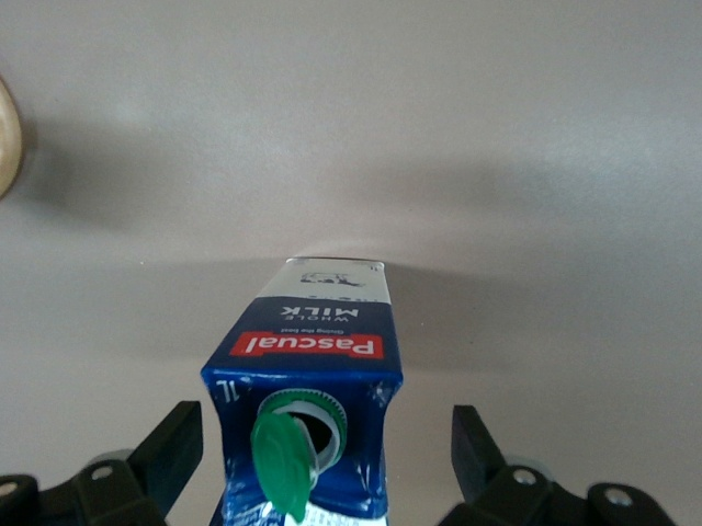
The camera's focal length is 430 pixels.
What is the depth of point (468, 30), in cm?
28.8
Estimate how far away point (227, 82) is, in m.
0.296
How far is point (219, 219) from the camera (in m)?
0.318
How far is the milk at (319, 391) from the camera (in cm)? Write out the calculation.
Physical span ≈ 6.3 cm
Endpoints: (208, 391), (397, 391)
Apparent span = 397 − 208 = 189 px
Depth = focal length × physical span / apparent span = 430 × 6.3 / 189 = 14.3 cm
